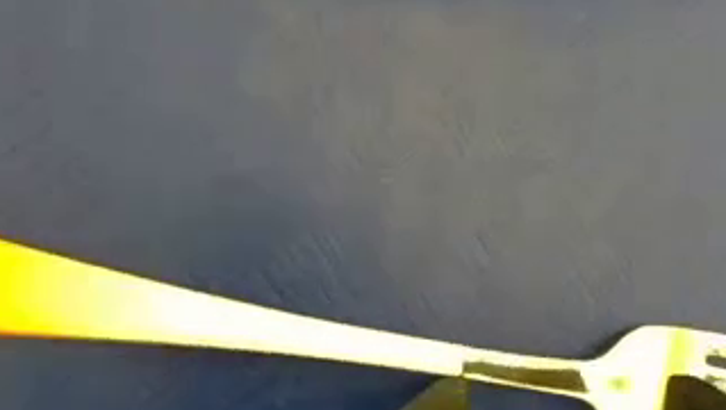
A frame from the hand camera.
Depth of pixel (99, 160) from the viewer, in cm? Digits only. 11.0
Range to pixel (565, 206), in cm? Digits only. 11.9
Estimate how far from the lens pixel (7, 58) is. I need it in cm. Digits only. 11.0
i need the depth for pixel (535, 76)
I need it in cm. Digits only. 12.0
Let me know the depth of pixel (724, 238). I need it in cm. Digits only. 12.2
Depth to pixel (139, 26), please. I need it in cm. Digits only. 11.2
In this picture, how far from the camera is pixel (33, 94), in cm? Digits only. 10.9
